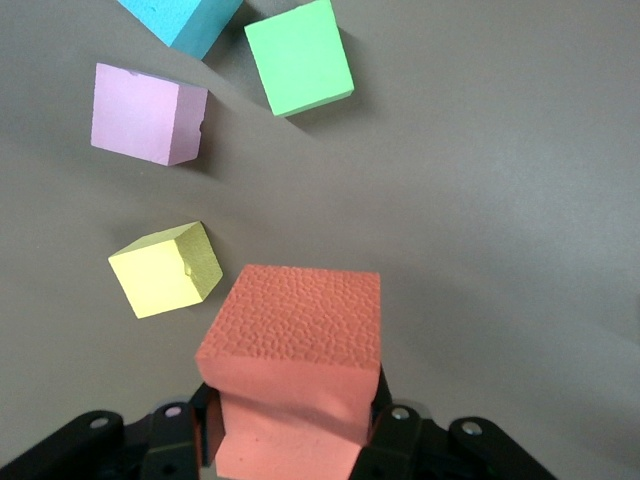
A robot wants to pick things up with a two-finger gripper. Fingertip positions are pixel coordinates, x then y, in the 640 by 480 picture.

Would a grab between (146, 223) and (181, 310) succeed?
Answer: Yes

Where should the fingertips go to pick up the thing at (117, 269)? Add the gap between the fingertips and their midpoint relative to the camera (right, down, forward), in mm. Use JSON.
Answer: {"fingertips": [[151, 223], [194, 306]], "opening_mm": 86, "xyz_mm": [-135, 20, 351]}

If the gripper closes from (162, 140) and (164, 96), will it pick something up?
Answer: No

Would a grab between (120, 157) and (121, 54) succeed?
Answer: Yes

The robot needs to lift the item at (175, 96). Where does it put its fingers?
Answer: [[132, 58], [181, 169]]

